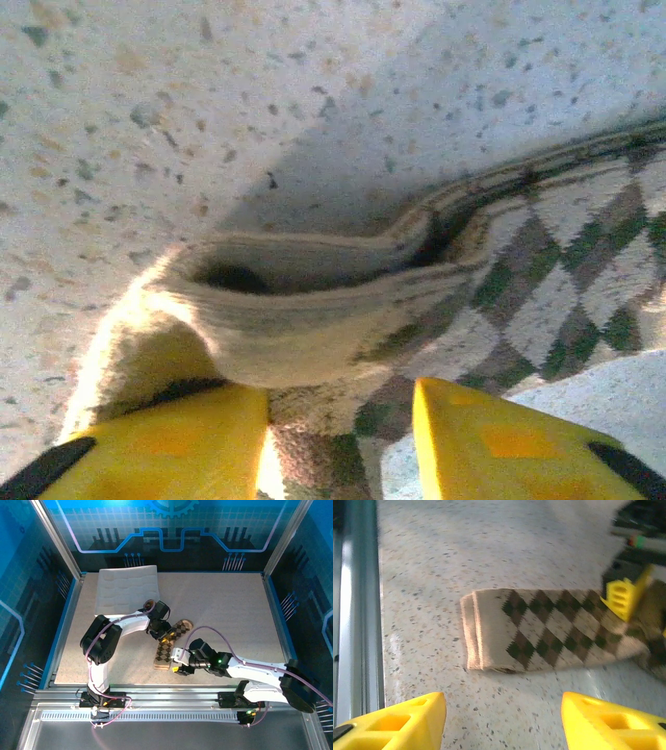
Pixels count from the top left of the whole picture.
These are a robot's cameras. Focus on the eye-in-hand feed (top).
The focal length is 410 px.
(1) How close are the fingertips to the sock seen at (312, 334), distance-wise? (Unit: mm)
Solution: 33 mm in a straight line.
